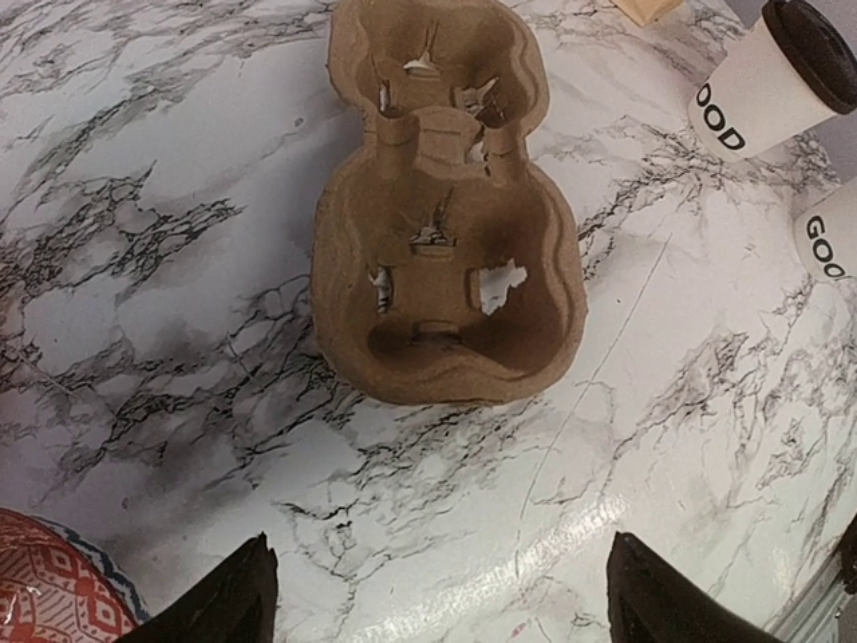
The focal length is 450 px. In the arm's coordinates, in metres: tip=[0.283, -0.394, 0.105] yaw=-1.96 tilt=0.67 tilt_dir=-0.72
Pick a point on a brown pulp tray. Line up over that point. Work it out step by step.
Brown pulp tray: at (438, 217)
Going straight down, the gripper lands at: (386, 499)
Error right in the image ≈ 0.021 m
Error up in the image ≈ 0.123 m
Image right, in the arm's axes = (cos(yaw), sin(yaw)) = (cos(-1.96), sin(-1.96)) = (-0.379, -0.925)
Image up, in the arm's axes = (-sin(yaw), cos(yaw)) = (0.925, -0.379)
Move = error right · image right + error up · image up = 0.021 · (-0.379, -0.925) + 0.123 · (0.925, -0.379) = (0.106, -0.066) m
Goal = tip + move = (0.283, -0.394) + (0.106, -0.066) = (0.389, -0.460) m
Length of the move = √(0.106² + (-0.066)²) = 0.125 m
Lined up to begin with (within 0.02 m)? 0.125 ≥ 0.02, so no
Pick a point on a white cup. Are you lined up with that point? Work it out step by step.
White cup: at (786, 79)
Going straight down, the gripper lands at: (386, 499)
Error right in the image ≈ 0.216 m
Error up in the image ≈ 0.214 m
Image right, in the arm's axes = (cos(yaw), sin(yaw)) = (cos(-1.96), sin(-1.96)) = (-0.379, -0.925)
Image up, in the arm's axes = (-sin(yaw), cos(yaw)) = (0.925, -0.379)
Move = error right · image right + error up · image up = 0.216 · (-0.379, -0.925) + 0.214 · (0.925, -0.379) = (0.116, -0.281) m
Goal = tip + move = (0.283, -0.394) + (0.116, -0.281) = (0.399, -0.675) m
Length of the move = √(0.116² + (-0.281)²) = 0.304 m
Lined up (within 0.02 m)? 0.304 ≥ 0.02, so no
